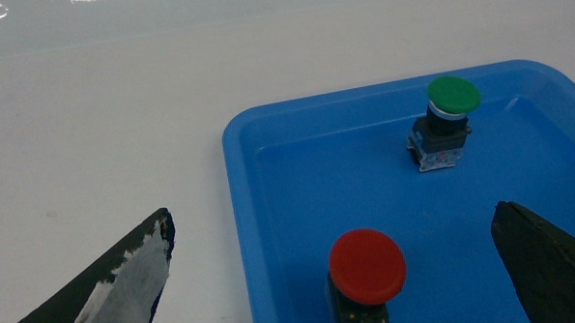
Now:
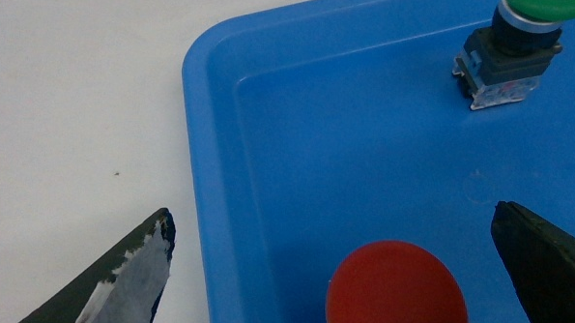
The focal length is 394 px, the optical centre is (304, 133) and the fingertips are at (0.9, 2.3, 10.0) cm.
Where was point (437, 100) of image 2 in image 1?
[397, 165]
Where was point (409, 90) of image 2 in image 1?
[377, 158]
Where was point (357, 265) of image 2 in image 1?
[347, 242]
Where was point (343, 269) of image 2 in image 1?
[337, 244]
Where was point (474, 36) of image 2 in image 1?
[417, 122]
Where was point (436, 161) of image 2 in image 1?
[397, 205]
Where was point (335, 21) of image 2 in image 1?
[326, 111]
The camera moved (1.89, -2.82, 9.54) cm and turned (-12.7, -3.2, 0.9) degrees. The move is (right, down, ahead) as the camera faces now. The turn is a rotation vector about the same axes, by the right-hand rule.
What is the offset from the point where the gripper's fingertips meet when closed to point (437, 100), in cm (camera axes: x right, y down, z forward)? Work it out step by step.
Same point in image 1: (397, 165)
Lens distortion: small
With the camera's turn undone = (397, 165) rotated by (12.7, 3.2, -0.9) degrees = (421, 75)
Parallax in y = 75 - 100 = -25 px
Pixels from centre = 75 - 133 = -58 px
Depth = (focal length * move down - pixels from centre * move ahead) / parallax = (394 * (-2.82) - (-58) * 9.54) / (-25) = (-1111.08 - (-553.32)) / (-25) = -557.76 / (-25) = 22.3 cm
Right of the camera = (x - centre x) * depth / focal length = (437 - 304) * 22.3 / 394 = 7.5 cm
Down from the camera = (y - centre y) * depth / focal length = (100 - 133) * 22.3 / 394 = -1.9 cm
Offset = (right, down, depth) - fingertips = (7.5, -1.9, 22.3) - (0.9, 2.3, 10.0) = (6.6, -4.2, 12.3) cm
Between the fingers? no
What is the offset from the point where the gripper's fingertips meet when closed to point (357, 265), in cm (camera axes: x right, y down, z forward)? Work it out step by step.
Same point in image 1: (347, 242)
Lens distortion: small
With the camera's turn undone = (347, 242) rotated by (12.7, 3.2, -0.9) degrees = (369, 152)
Parallax in y = 152 - 265 = -113 px
Pixels from centre = 152 - 133 = 19 px
Depth = (focal length * move down - pixels from centre * move ahead) / parallax = (394 * (-2.82) - 19 * 9.54) / (-113) = (-1111.08 - 181.26) / (-113) = -1292.34 / (-113) = 11.4 cm
Right of the camera = (x - centre x) * depth / focal length = (357 - 304) * 11.4 / 394 = 1.5 cm
Down from the camera = (y - centre y) * depth / focal length = (265 - 133) * 11.4 / 394 = 3.8 cm
Offset = (right, down, depth) - fingertips = (1.5, 3.8, 11.4) - (0.9, 2.3, 10.0) = (0.6, 1.5, 1.4) cm
Between the fingers? no
